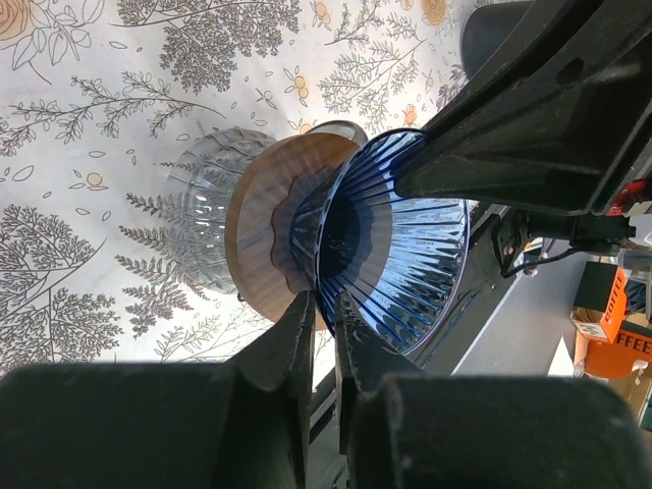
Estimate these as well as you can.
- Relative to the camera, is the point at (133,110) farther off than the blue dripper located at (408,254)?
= yes
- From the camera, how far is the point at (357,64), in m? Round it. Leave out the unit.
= 0.34
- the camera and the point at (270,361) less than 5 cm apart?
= no
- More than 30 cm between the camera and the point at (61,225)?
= no
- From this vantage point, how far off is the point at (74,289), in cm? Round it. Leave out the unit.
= 22
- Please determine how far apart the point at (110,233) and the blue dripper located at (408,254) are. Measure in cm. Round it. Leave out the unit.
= 17
